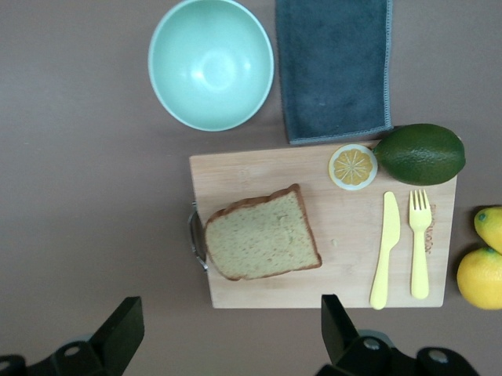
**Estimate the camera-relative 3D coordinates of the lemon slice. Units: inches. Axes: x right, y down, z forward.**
[4.9, -1.1, 14.7]

